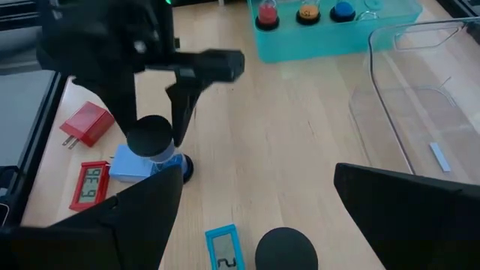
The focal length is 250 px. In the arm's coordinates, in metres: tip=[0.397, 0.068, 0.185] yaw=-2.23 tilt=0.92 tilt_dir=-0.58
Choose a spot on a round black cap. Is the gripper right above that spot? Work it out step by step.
Round black cap: pixel (286, 252)
Going straight down, the gripper lands at: (265, 242)
Error right in the picture ≈ 0.015 m
Error up in the picture ≈ -0.020 m
Picture right, in the arm's axes = (cos(yaw), sin(yaw)) = (cos(-2.23), sin(-2.23)) = (-0.612, -0.790)
Picture up, in the arm's axes = (-sin(yaw), cos(yaw)) = (0.790, -0.612)
Move = error right × picture right + error up × picture up = 0.015 × (-0.612, -0.790) + (-0.020) × (0.790, -0.612) = (-0.025, 0.000) m
Target = tip + move = (0.397, 0.068) + (-0.025, 0.000) = (0.372, 0.068) m
Length of the move = √((-0.025)² + 0.000²) = 0.025 m
Lined up (within 0.02 m)? 0.025 ≥ 0.02, so no
